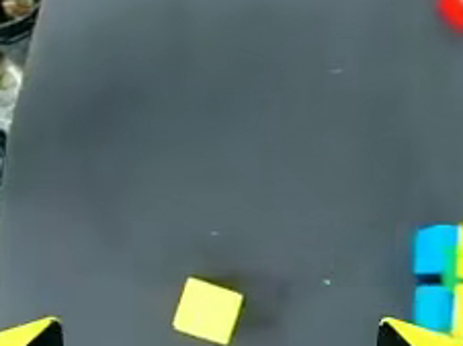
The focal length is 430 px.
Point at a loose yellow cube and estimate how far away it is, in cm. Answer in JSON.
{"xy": [207, 310], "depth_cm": 23.0}
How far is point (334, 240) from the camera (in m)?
0.275
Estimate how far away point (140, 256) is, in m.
0.267
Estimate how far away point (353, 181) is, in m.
0.287
